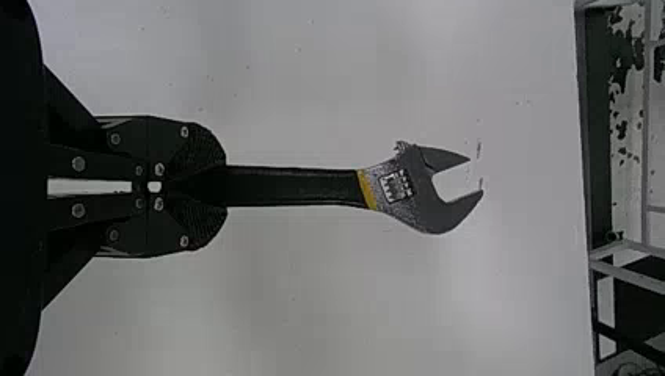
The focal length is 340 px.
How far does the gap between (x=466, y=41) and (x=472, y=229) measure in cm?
18.6

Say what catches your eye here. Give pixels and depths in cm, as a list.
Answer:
- wrench (290,187): 17.7 cm

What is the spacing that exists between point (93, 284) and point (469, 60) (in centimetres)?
37.5

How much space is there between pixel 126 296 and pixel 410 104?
287mm

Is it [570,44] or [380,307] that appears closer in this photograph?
[380,307]

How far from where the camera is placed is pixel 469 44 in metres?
0.322

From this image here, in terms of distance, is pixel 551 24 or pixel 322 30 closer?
pixel 322 30

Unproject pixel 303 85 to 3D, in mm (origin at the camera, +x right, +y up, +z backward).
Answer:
(-24, 84, -281)

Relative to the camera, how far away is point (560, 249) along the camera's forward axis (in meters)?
0.391

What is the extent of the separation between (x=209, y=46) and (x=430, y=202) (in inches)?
7.93

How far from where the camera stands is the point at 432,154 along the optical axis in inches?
6.94

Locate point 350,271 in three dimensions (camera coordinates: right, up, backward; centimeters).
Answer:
(1.7, -8.0, -31.7)

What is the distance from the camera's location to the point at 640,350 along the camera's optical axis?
1.302 metres

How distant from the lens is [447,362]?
365 millimetres

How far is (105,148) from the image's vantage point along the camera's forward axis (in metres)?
0.128

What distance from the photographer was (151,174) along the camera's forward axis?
0.471ft

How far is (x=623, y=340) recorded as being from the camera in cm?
135.2

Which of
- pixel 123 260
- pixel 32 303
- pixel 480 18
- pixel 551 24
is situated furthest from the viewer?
pixel 551 24
